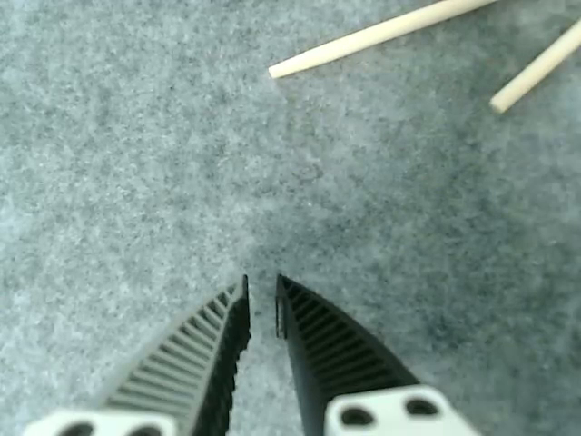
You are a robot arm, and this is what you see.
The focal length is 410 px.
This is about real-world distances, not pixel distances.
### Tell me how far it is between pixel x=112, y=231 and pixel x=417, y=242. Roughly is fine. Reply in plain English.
Roughly 4 inches.

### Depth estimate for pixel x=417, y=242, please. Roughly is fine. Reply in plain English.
It's roughly 5 inches from the lens.

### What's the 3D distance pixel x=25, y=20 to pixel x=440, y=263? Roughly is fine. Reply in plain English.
Close to 7 inches.

